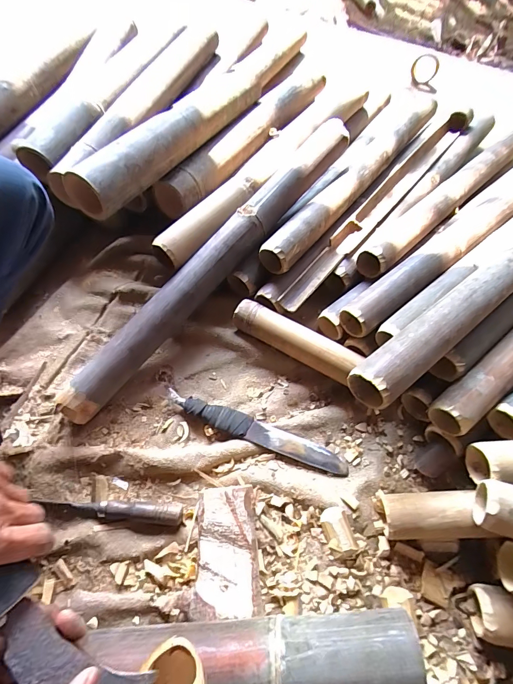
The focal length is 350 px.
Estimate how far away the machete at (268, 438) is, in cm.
52.2
